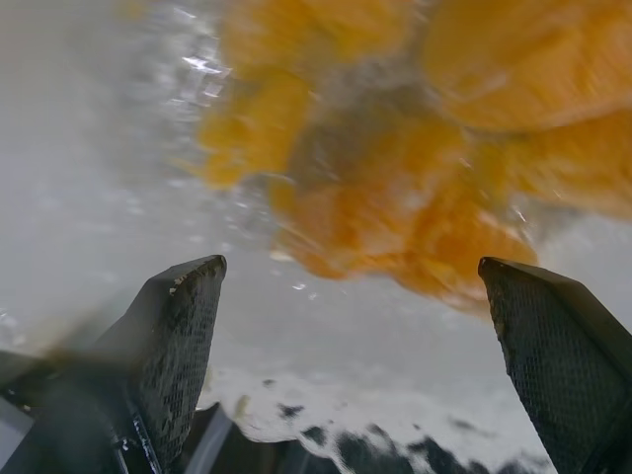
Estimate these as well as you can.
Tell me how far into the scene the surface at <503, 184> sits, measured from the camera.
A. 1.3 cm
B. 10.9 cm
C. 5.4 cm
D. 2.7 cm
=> B.
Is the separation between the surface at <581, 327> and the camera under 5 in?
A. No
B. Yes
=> B.
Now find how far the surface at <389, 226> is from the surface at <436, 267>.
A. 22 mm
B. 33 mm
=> A.
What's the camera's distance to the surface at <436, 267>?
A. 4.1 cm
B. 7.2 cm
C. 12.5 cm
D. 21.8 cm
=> C.
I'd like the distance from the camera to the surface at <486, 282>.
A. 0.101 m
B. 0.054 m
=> A.
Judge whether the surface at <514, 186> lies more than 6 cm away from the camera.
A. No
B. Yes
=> B.
